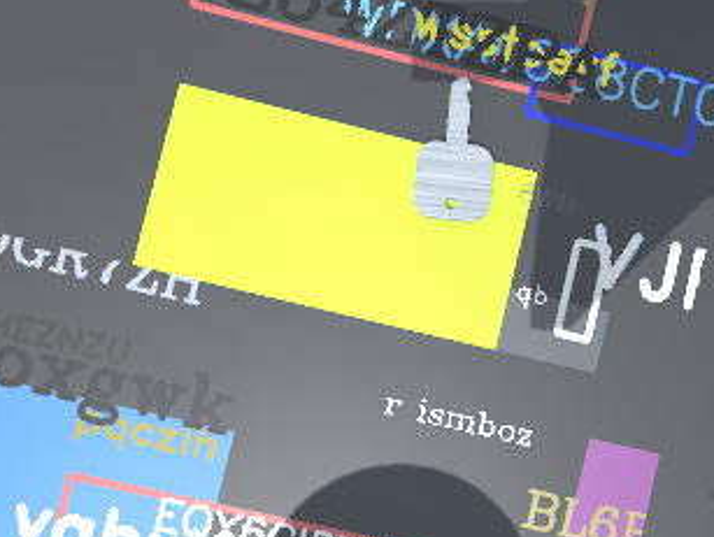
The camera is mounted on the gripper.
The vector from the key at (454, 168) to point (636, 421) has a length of 0.102 m.
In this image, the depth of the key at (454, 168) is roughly 0.237 m.
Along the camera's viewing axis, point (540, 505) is 0.227 m out.
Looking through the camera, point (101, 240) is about 0.254 m away.
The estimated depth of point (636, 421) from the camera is 0.225 m.
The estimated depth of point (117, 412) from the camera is 0.249 m.
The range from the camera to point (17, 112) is 0.261 m.
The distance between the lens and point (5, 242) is 0.258 m.
